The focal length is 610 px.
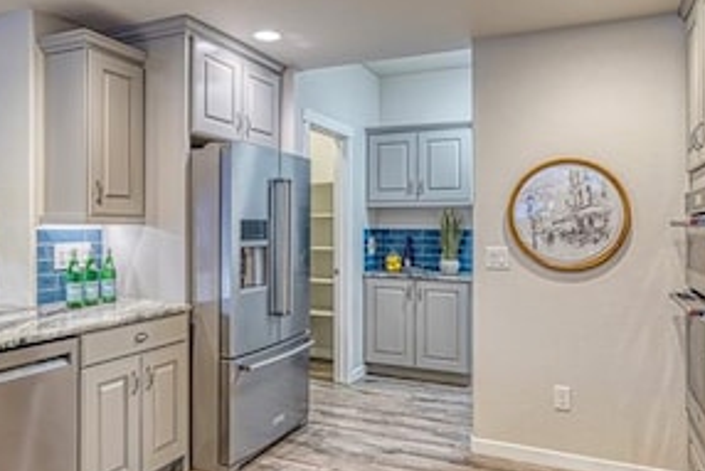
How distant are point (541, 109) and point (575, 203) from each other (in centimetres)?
55

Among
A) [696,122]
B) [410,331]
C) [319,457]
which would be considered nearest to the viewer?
[696,122]

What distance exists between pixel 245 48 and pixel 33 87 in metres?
1.26

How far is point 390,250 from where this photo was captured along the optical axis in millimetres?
5770

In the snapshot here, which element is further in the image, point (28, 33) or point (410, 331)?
point (410, 331)

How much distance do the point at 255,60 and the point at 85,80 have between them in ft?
3.92

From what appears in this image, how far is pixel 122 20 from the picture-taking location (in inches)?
127

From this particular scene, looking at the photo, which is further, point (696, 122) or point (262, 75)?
point (262, 75)

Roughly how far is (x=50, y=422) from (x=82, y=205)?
110 centimetres

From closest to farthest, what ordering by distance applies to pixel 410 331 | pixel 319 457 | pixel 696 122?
pixel 696 122
pixel 319 457
pixel 410 331

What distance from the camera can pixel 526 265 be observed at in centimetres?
346

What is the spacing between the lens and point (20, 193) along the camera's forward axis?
3.05 meters

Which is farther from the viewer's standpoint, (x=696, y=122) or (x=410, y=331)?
(x=410, y=331)

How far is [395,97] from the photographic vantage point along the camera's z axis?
18.8 ft

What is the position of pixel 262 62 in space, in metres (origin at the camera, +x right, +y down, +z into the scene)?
(-0.60, -1.11, 3.96)

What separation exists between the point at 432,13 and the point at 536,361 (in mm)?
1947

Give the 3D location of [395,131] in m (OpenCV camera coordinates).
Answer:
(0.37, -0.92, 5.54)

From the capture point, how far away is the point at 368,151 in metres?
5.61

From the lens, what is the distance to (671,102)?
3170mm

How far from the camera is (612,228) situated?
128 inches

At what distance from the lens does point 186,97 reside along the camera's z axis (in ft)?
10.8

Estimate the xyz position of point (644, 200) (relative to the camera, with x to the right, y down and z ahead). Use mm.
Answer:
(1489, -169, 3207)

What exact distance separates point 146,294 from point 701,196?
277 cm
